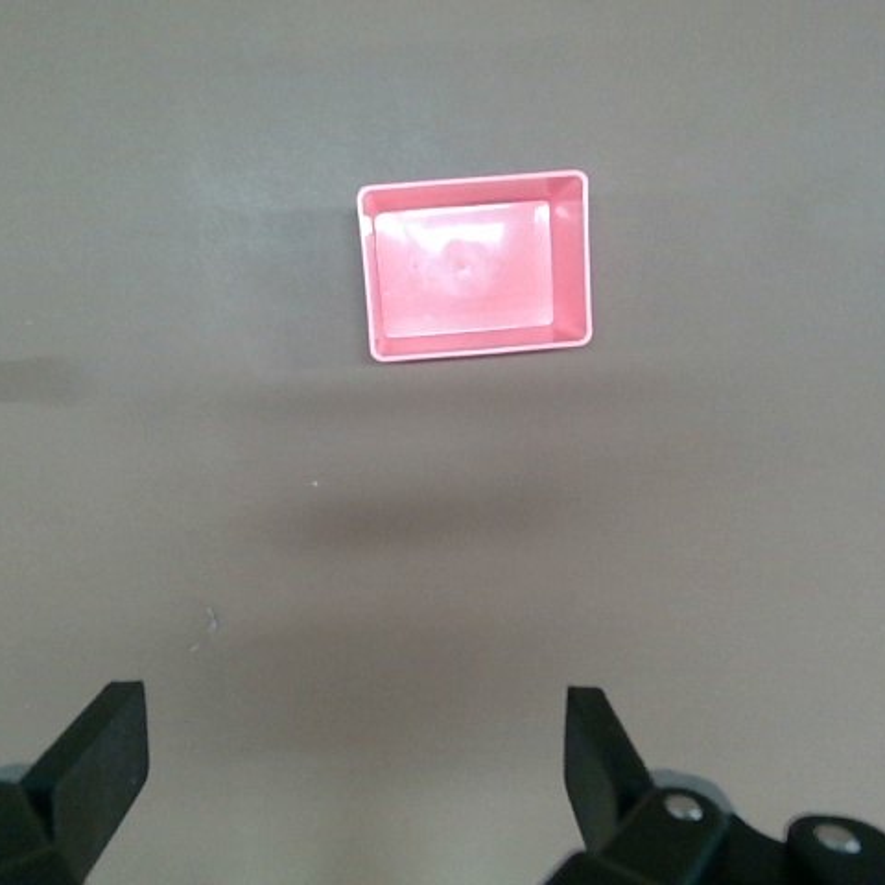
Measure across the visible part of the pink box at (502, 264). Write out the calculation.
Real size ≈ 15.2 cm
Opposite edges: (366, 274), (589, 258)
Size in pixels = √((589 - 366)² + (274 - 258)²) = 224 px
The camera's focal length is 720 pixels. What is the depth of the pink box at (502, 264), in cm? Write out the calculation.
Distance from the camera = focal length · real size / size in pixels = 720 · 15.2 / 224 = 48.9 cm
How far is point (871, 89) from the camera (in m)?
0.505
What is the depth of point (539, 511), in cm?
56.0
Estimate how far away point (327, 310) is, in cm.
52.2
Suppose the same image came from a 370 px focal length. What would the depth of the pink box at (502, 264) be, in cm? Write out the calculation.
Distance from the camera = focal length · real size / size in pixels = 370 · 15.2 / 224 = 25.1 cm
